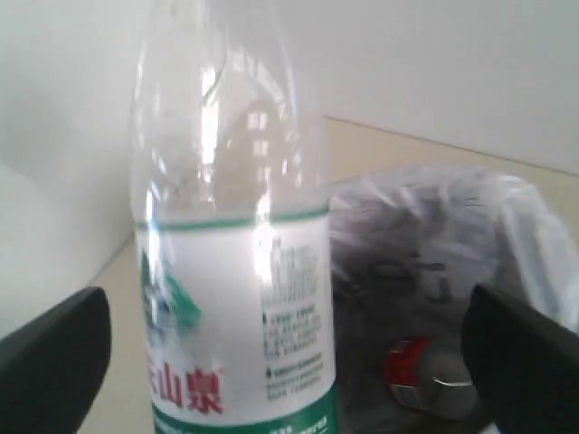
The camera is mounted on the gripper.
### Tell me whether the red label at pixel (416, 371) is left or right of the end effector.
right

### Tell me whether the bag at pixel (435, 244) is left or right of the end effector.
right

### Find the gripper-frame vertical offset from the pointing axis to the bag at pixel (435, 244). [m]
down by 0.082

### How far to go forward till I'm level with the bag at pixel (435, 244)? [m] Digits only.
0.209

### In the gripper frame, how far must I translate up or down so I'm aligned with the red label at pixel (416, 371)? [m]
down by 0.162

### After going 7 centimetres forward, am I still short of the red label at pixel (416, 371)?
yes

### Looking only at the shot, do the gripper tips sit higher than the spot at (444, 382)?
yes

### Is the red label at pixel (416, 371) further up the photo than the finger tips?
no

